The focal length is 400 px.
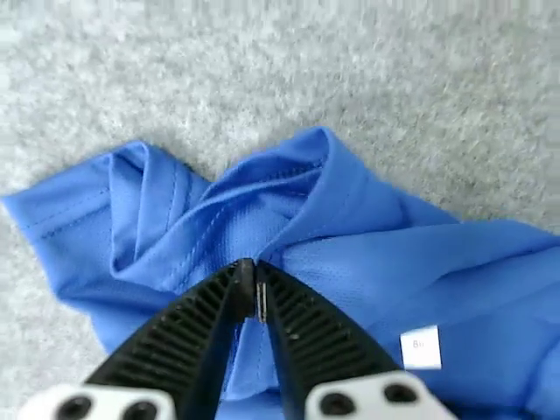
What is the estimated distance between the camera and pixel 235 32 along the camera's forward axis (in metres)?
0.14

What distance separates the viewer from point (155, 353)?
88 mm

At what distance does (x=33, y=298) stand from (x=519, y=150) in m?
0.20

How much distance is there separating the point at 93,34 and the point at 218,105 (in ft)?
0.16

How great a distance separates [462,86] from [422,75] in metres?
0.01

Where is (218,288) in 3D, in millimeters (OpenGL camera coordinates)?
(-15, -23, -115)

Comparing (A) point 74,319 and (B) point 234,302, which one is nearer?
(B) point 234,302

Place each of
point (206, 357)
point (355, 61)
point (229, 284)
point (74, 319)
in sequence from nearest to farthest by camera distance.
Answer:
point (206, 357) → point (229, 284) → point (355, 61) → point (74, 319)

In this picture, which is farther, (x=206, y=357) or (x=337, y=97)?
(x=337, y=97)

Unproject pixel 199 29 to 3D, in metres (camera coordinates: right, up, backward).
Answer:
(-0.023, 0.060, -0.135)

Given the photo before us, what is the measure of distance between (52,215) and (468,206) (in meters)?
0.16

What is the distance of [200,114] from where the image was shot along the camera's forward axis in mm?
145

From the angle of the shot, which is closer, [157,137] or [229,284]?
[229,284]

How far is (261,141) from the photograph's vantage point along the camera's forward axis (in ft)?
0.48

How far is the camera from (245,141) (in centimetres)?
14.8

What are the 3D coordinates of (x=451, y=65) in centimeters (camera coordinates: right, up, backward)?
(6.2, 4.8, -13.6)

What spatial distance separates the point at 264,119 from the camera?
145 millimetres

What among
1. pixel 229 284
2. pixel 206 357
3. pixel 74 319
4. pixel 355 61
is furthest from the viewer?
pixel 74 319

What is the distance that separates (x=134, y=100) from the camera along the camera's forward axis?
14.4 centimetres

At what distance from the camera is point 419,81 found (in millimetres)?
138

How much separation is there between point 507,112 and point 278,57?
8.3 cm

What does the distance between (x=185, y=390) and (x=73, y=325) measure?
0.12 metres

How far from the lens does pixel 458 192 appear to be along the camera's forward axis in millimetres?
152
